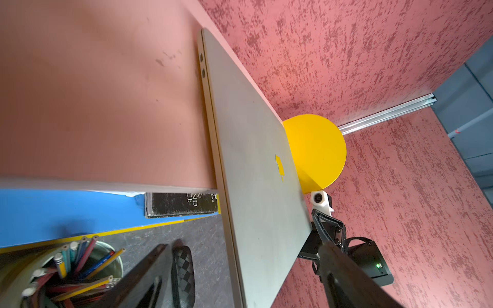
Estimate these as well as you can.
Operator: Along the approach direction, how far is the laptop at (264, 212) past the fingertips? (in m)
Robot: The laptop at (264, 212) is 0.053 m ahead.
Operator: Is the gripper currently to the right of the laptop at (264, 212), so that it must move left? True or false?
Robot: false
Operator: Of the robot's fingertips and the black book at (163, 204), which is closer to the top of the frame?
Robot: The black book at (163, 204) is nearer the top of the frame than the robot's fingertips.
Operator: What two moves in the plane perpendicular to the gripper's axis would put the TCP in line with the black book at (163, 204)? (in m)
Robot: Move the gripper 0.168 m left and 0.163 m down.
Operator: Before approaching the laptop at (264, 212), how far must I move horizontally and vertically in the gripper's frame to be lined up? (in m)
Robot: Aligning the claw with the laptop at (264, 212) in the gripper's frame takes 0.018 m right and 0.026 m down.
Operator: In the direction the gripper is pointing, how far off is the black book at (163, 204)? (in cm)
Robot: 21.3 cm along the approach axis.
